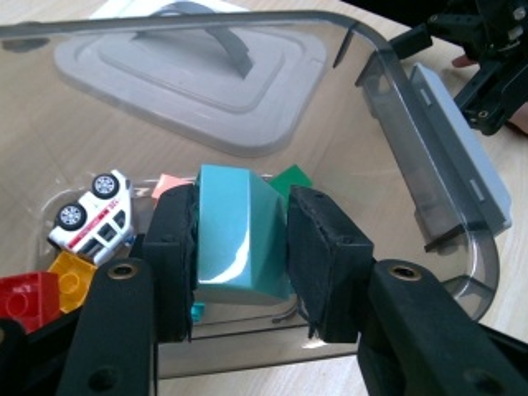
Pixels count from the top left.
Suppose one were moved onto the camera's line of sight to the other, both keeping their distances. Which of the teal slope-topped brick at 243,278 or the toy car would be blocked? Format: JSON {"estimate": "the toy car"}
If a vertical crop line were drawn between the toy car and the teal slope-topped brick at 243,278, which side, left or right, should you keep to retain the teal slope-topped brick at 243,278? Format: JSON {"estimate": "right"}
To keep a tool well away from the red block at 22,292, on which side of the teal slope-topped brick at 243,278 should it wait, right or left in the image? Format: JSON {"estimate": "right"}
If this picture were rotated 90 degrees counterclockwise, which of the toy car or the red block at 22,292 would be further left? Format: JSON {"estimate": "the toy car"}
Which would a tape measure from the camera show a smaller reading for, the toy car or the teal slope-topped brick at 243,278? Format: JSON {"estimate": "the teal slope-topped brick"}
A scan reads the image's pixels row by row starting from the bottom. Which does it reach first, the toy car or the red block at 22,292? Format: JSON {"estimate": "the red block"}
